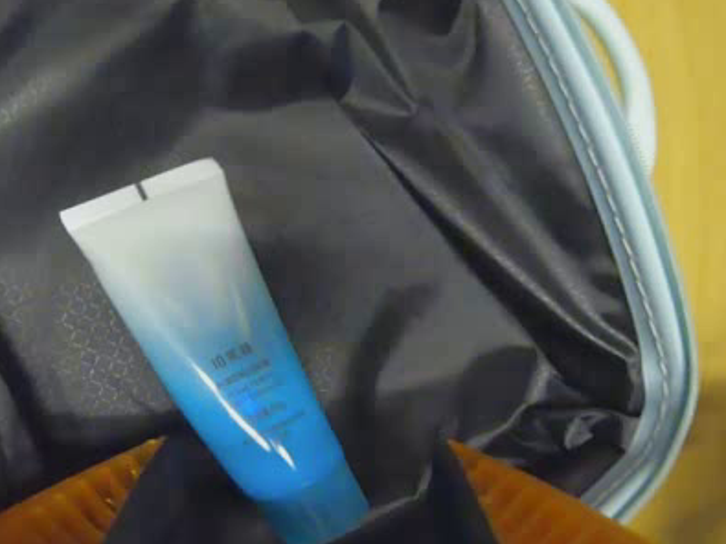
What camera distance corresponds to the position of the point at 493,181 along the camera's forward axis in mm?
209

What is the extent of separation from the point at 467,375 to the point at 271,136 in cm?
12.5

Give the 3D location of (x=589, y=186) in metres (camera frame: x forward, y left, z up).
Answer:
(0.189, -0.078, 0.032)

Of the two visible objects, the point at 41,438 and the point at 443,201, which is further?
the point at 443,201

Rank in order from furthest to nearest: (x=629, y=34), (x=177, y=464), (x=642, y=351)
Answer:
(x=629, y=34)
(x=642, y=351)
(x=177, y=464)

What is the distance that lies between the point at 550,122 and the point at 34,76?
169mm

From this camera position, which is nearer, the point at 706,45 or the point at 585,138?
the point at 585,138

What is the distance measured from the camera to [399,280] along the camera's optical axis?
213 millimetres

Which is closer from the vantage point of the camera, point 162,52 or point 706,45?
point 162,52

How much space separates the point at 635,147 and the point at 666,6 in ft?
0.899

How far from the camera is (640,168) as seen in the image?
0.182 m

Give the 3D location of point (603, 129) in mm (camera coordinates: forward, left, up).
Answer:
(180, -81, 52)

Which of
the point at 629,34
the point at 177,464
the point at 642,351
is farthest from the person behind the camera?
the point at 629,34

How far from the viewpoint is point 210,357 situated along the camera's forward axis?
134 mm

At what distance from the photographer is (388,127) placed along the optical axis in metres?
0.213

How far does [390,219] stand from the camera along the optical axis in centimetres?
21.2

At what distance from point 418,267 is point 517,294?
0.041 metres

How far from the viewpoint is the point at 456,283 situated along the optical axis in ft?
0.736

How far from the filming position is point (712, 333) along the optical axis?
34.2cm

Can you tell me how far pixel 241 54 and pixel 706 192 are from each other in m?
0.319

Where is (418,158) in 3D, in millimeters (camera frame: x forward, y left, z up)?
(216, -21, 48)

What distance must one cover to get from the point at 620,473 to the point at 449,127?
0.159m

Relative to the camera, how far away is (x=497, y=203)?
0.689ft
